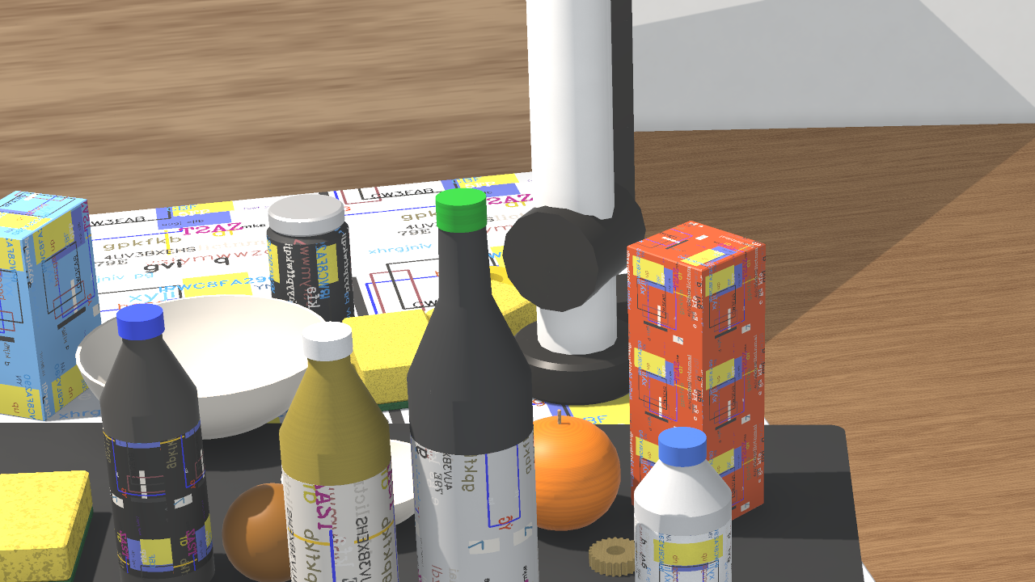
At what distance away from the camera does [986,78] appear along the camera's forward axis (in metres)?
5.121

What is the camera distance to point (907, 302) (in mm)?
4230

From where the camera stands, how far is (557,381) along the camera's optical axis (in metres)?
1.750

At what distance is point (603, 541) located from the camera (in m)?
1.537

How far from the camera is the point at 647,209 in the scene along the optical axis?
4.730 meters

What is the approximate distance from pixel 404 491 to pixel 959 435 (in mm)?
2249

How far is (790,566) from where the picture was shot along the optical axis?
4.977 feet

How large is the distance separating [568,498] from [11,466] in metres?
0.445

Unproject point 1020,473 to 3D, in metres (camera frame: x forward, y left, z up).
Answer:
(3.586, -0.797, -0.289)

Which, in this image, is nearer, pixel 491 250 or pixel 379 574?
pixel 379 574

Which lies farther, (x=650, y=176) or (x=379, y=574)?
(x=650, y=176)

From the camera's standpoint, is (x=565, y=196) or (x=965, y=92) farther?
(x=965, y=92)

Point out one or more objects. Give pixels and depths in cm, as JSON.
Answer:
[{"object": "jar", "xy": [311, 255], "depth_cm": 181.0}]

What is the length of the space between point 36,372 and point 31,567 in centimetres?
26.9

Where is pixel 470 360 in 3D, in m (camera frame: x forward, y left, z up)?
(1.340, 0.028, -0.041)

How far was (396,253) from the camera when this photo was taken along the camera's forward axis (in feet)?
6.785

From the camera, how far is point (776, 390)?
12.795 ft

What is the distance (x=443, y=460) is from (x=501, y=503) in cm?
4.6
